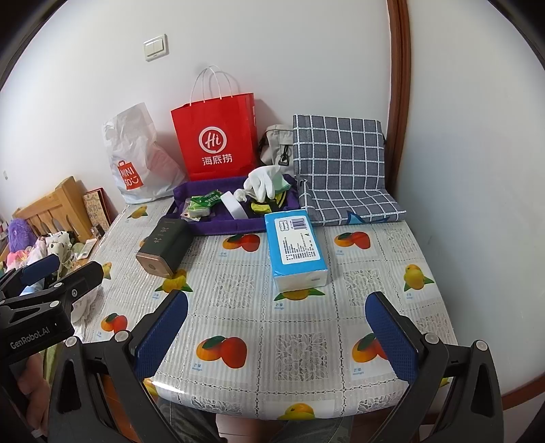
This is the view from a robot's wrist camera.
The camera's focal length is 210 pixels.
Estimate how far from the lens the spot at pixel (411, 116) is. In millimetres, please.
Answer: 517 mm
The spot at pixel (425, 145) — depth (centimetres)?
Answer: 48.6 cm
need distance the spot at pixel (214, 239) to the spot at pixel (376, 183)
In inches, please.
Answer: 18.5 in
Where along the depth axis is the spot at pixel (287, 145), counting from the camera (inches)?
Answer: 22.6 in
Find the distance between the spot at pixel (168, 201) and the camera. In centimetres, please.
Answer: 60.9 cm
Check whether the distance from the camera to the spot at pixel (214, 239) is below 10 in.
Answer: nope
